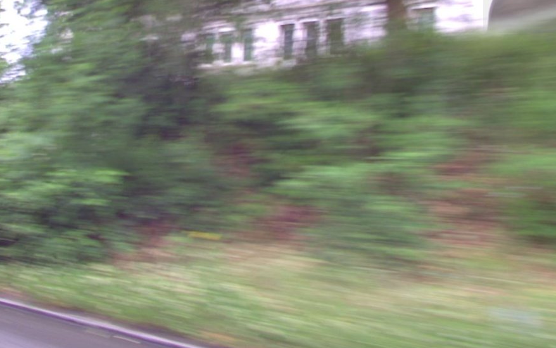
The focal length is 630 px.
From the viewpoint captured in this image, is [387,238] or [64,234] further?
[64,234]

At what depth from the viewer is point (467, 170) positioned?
7735 millimetres

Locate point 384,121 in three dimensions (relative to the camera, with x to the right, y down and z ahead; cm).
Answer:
(110, -55, 711)

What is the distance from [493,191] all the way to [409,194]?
1.01m

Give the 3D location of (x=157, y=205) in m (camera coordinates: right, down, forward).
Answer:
(-1.68, 0.43, 8.69)

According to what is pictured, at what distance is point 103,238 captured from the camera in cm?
799

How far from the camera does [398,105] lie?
848 centimetres

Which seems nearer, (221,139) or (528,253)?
(528,253)

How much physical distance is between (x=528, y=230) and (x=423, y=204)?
956mm

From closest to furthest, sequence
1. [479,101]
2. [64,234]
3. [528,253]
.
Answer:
[528,253] → [64,234] → [479,101]

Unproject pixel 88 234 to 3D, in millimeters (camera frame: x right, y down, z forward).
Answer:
(-2358, 744, 7653)

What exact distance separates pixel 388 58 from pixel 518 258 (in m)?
3.32

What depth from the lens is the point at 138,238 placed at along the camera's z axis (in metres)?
8.00

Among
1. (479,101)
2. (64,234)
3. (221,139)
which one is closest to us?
(64,234)

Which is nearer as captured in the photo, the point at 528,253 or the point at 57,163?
the point at 528,253

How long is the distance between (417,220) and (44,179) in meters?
4.39

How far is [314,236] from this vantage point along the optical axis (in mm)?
7457

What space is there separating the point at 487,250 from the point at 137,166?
5168 millimetres

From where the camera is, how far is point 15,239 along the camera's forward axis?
28.1ft

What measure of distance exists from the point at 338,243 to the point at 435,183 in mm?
1139

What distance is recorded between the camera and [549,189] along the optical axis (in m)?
6.93

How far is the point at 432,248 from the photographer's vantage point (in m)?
6.24

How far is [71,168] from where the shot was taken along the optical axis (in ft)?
25.1
